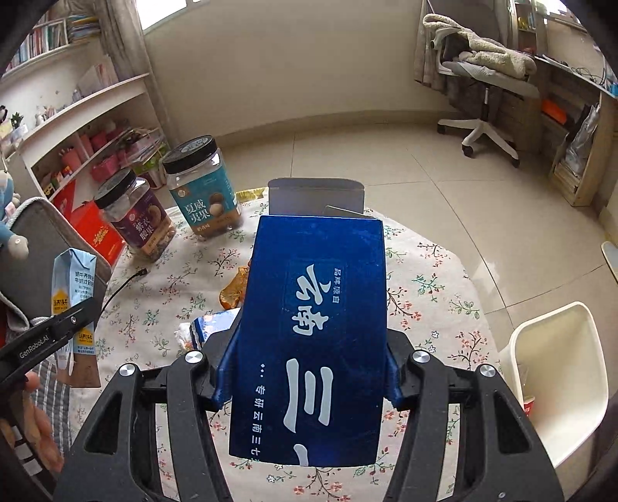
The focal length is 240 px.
What is the distance between the camera and the spot at 445,103 (inches)? -> 47.2 inches.
How far back from the lens is the spot at 305,435 (inches)? -> 2.6 inches.
Measure how much further back the spot at 463,202 is relative to the spot at 126,196. Give it in inches. -> 17.6 inches.
Range to the spot at 117,247 (inches)? -> 34.2 inches.
Distance of the spot at 356,203 from camera < 3 inches? -> No.
is the spot at 494,192 closer than 17 inches to the camera -> No.
If I drew a straight line from the spot at 356,203 to the spot at 305,435, how long would it be (inches)? -> 4.4 inches.
Distance from the spot at 494,192 to the spot at 463,202 (inches)? -> 8.6 inches.
